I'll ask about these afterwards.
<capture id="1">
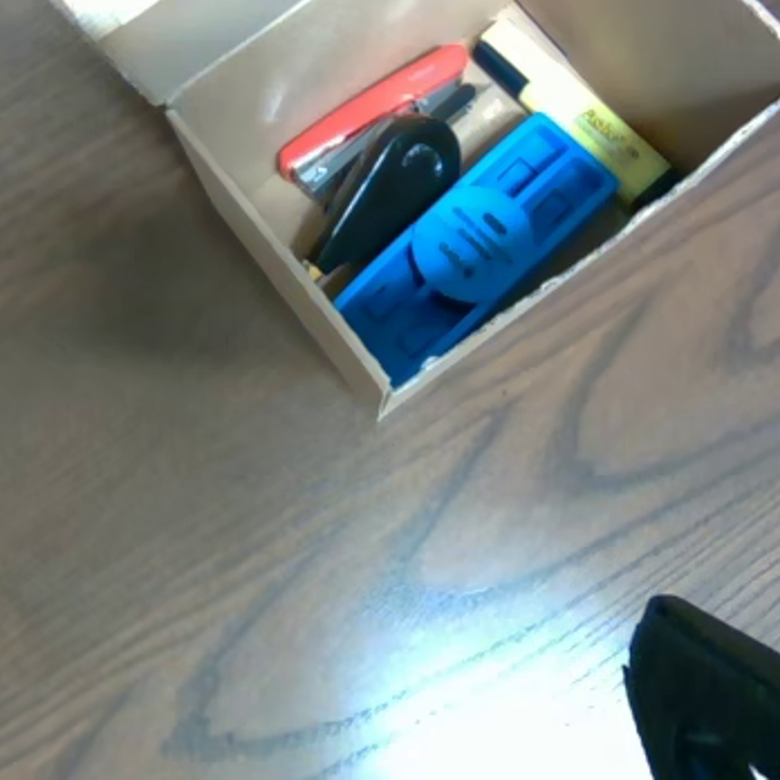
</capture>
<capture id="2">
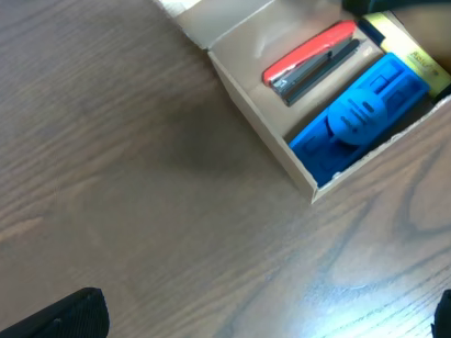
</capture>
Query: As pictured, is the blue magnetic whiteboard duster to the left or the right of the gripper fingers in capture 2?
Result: right
